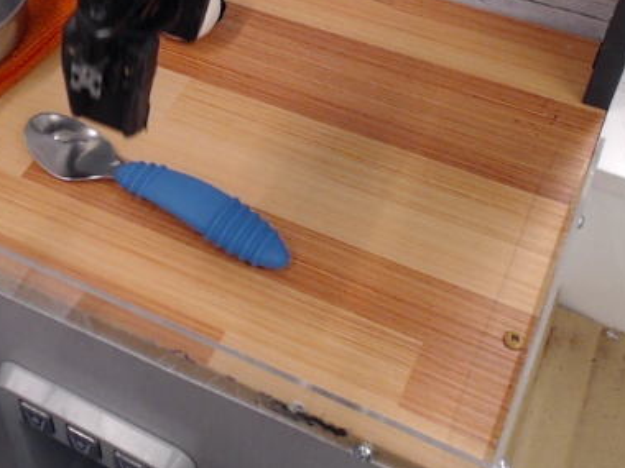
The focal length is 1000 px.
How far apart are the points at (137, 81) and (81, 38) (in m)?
0.022
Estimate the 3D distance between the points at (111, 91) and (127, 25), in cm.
3.5
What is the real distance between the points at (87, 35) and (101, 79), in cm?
1.5
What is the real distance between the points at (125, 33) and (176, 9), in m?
0.075
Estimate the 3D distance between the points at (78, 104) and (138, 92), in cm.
3.2
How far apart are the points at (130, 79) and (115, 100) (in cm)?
2.5
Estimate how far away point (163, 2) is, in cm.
37.8
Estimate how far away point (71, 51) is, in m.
0.315
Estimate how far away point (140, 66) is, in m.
0.308
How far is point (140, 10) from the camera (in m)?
0.322
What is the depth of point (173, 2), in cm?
37.7
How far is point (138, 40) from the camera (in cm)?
30.8
